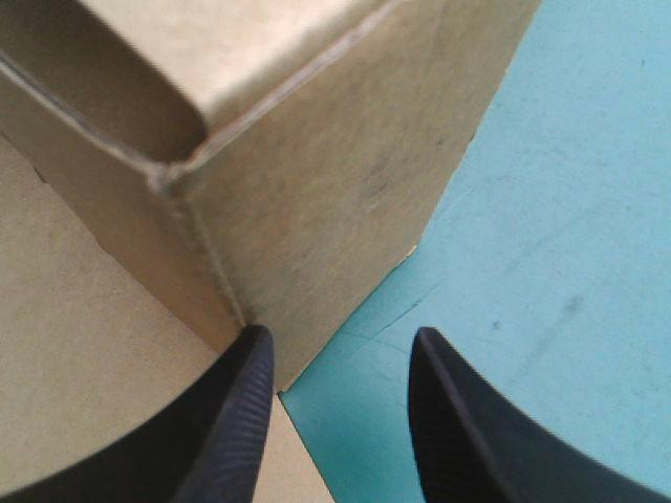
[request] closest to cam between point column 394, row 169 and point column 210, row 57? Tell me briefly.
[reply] Point column 210, row 57 is nearer.
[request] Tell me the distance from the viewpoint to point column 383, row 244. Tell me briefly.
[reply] About 17.6 centimetres.
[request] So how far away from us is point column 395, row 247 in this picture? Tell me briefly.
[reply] 19.9 centimetres or so.
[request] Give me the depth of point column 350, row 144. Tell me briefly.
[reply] About 9.1 centimetres.
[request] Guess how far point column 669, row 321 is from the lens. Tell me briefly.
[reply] About 23.8 centimetres.
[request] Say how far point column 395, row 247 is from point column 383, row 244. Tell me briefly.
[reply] Roughly 2.4 centimetres in a straight line.
